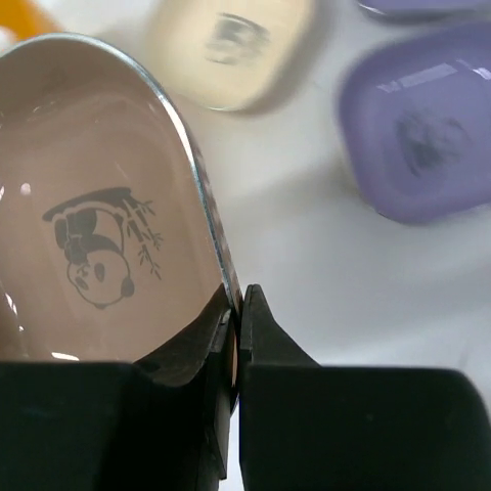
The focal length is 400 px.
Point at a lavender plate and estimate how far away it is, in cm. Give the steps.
Pixel: (448, 120)
Opposite edges: (422, 37), (473, 206)
Apparent size = √((473 - 422)² + (206 - 37)²) = 177 px
Physical size ≈ 14.2 cm
Depth = focal length × physical size / apparent size = 400 × 14.2 / 177 = 32.1 cm
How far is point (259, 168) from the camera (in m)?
0.361
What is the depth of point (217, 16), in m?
0.388
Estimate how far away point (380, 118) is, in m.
0.335
